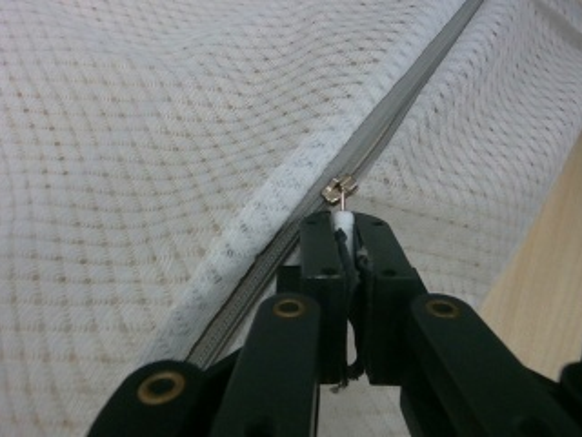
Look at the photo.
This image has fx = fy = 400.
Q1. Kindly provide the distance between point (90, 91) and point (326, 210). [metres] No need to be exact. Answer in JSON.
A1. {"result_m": 0.10}

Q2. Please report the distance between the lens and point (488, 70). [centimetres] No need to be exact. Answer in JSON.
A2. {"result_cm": 17}

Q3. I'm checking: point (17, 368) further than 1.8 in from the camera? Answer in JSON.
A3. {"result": true}

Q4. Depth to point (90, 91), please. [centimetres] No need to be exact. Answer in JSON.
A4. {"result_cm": 15}

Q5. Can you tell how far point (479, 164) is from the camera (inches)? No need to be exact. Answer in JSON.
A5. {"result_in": 6}

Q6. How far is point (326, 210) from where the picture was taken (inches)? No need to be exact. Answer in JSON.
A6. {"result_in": 5}

